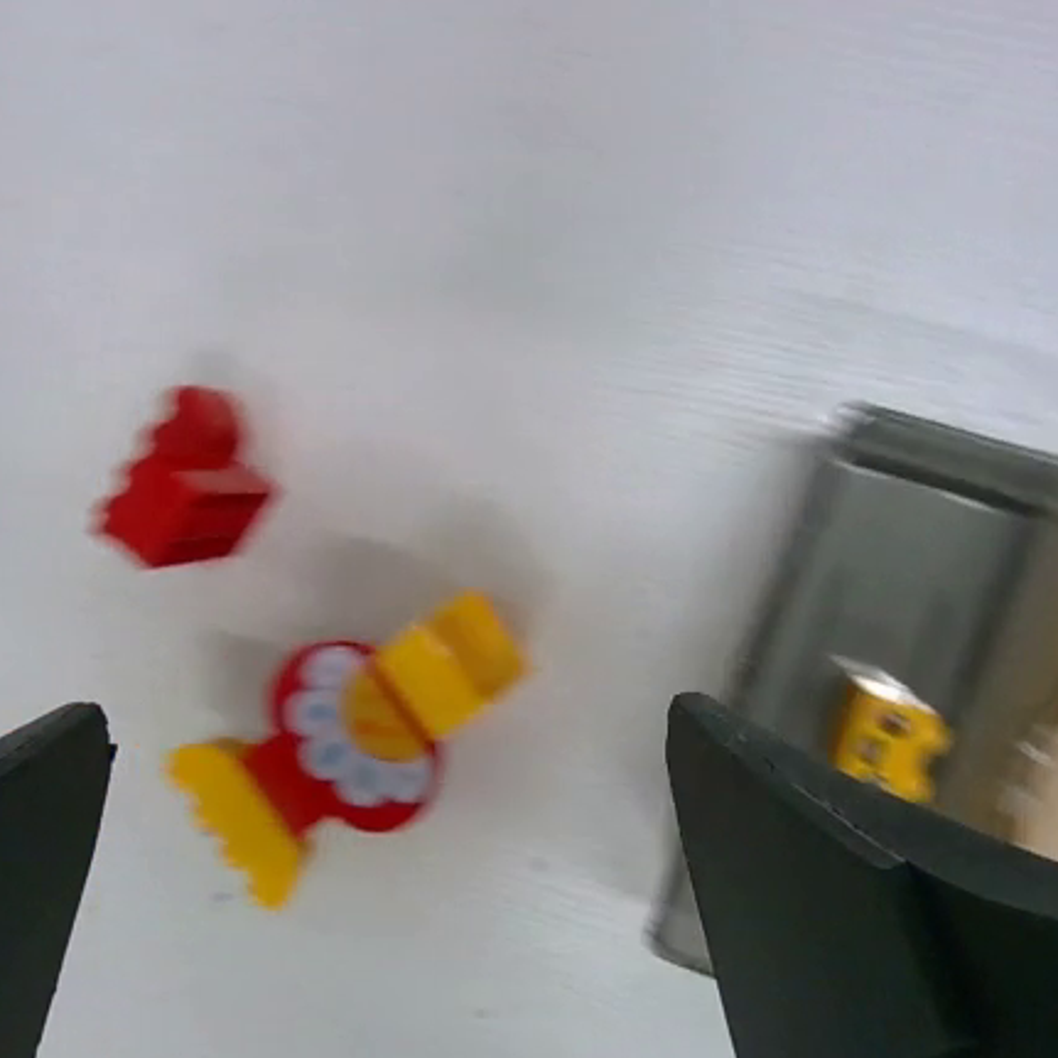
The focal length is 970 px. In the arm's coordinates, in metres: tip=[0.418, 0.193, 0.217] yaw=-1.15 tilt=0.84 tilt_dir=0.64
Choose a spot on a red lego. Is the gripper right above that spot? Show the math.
Red lego: at (187, 501)
Where the gripper would land: (540, 614)
Error right in the image ≈ -0.100 m
Error up in the image ≈ 0.039 m
Image right, in the arm's axes = (cos(yaw), sin(yaw)) = (cos(-1.15), sin(-1.15)) = (0.408, -0.913)
Image up, in the arm's axes = (-sin(yaw), cos(yaw)) = (0.913, 0.408)
Move = error right × image right + error up × image up = -0.100 × (0.408, -0.913) + 0.039 × (0.913, 0.408) = (-0.005, 0.107) m
Goal = tip + move = (0.418, 0.193) + (-0.005, 0.107) = (0.413, 0.300) m
Length of the move = √((-0.005)² + 0.107²) = 0.107 m
Lined up (within 0.02 m)? 0.107 ≥ 0.02, so no
